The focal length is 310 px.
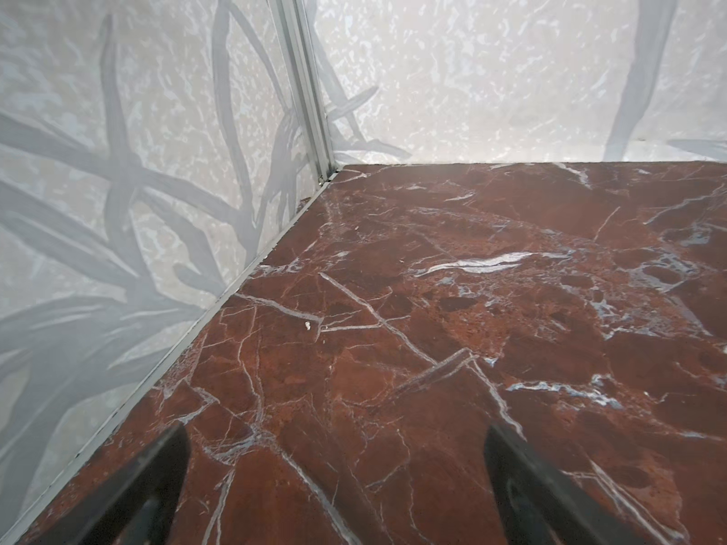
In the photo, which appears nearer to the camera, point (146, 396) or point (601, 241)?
point (146, 396)

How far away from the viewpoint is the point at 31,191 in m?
0.205

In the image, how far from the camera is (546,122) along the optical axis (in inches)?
15.53

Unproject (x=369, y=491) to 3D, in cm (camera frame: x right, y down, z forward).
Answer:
(0.2, 11.0, 16.6)

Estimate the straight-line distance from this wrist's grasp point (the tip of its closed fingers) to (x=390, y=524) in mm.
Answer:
93

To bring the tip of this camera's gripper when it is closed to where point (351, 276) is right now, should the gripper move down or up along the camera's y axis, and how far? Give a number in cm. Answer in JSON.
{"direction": "up", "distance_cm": 4.7}

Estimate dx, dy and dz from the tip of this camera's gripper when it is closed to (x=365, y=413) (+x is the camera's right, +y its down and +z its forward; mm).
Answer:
(10, 33, 102)

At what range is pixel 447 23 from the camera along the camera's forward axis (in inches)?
14.48

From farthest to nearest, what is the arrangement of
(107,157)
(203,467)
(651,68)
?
1. (651,68)
2. (107,157)
3. (203,467)

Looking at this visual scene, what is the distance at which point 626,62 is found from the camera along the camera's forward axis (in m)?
0.339

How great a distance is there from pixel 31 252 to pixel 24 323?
5.1 cm

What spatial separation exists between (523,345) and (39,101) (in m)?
0.383

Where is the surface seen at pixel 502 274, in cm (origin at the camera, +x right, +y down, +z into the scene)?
(11.3, 0.2, 26.4)

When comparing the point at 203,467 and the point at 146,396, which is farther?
the point at 146,396

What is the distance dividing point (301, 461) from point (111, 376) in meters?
0.222

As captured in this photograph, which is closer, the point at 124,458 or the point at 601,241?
the point at 124,458

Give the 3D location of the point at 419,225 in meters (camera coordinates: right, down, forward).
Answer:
(0.058, -0.047, 0.334)

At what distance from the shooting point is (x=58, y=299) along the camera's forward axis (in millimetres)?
228

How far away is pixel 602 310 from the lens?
0.227 m

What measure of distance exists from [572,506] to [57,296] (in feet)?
1.098

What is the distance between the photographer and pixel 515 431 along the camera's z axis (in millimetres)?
179

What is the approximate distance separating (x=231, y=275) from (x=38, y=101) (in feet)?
0.766

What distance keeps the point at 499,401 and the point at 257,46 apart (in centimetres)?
44.9

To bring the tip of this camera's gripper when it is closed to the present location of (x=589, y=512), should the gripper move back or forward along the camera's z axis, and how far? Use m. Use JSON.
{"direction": "back", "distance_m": 0.029}

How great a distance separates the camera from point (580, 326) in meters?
0.220

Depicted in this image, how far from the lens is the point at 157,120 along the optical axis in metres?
0.283

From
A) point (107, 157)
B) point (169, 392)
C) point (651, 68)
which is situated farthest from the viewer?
point (651, 68)
